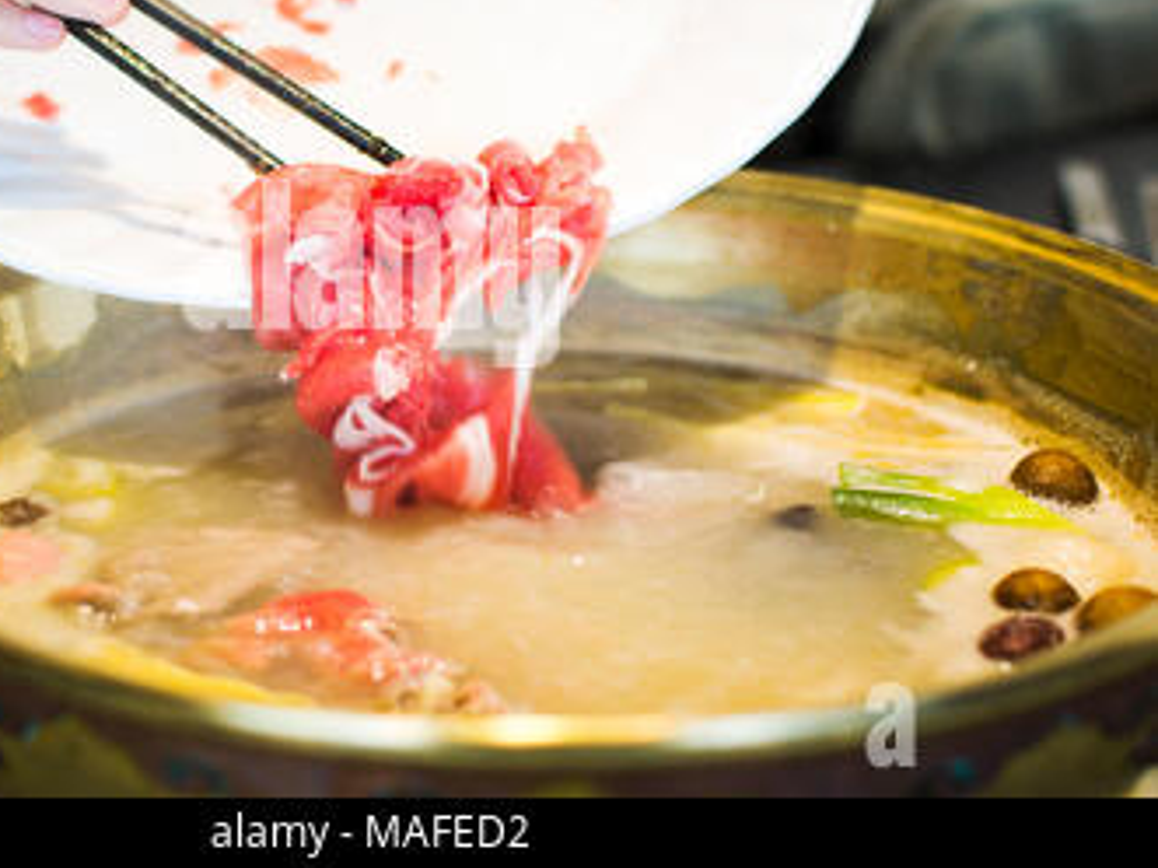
| distant one of the sliced meat located at (341, 656), the spot at pixel (103, 348) | The spot at pixel (103, 348). |
| the chopstick located at (201, 43) depth from viewpoint | 57.0 centimetres. |
| distance camera to the spot at pixel (106, 488) | 61.5 centimetres. |
| sensor-to-green onion distance | 58.8 centimetres. |
| the spot at pixel (872, 348) distance from viewpoint | 65.5 centimetres. |
| the spot at pixel (194, 498) depth (from camera) | 61.1 centimetres. |
| the sliced meat located at (341, 656) / the chopstick located at (201, 43) distance | 15.4 centimetres. |
